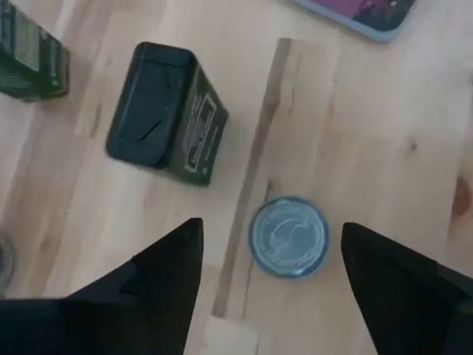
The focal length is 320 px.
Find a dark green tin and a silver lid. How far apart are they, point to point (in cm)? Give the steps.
Dark green tin: pixel (168, 112), depth ≈ 13.7 cm
Silver lid: pixel (288, 237), depth ≈ 19.6 cm
Offset across the image ≈ 8.7 cm
Depth offset = 19.6 − 13.7 = 5.9 cm
Straight-line distance = √(offset across the image² + depth offset²) = √(8.7² + 5.9²) = 10.5 cm
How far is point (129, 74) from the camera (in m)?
0.141
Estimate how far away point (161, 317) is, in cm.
6.6
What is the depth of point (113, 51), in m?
0.238
